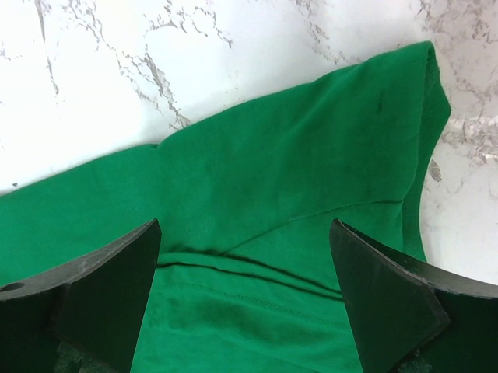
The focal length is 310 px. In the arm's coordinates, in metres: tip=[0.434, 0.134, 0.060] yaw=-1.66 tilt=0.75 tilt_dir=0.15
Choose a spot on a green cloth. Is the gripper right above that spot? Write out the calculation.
Green cloth: pixel (246, 189)
Spot straight below the gripper: (258, 212)
Gap right in the image ~ -0.007 m
Gap up in the image ~ 0.013 m
Image right, in the arm's axes = (cos(yaw), sin(yaw)) = (cos(-1.66), sin(-1.66)) = (-0.089, -0.996)
Image up, in the arm's axes = (-sin(yaw), cos(yaw)) = (0.996, -0.089)
Move = gap right * image right + gap up * image up = -0.007 * (-0.089, -0.996) + 0.013 * (0.996, -0.089) = (0.014, 0.006) m
New position = tip + move = (0.434, 0.134) + (0.014, 0.006) = (0.448, 0.140) m
Distance to move = sqrt(0.014**2 + 0.006**2) = 0.015 m
Lined up (within 0.02 m)? 0.015 < 0.02, so yes
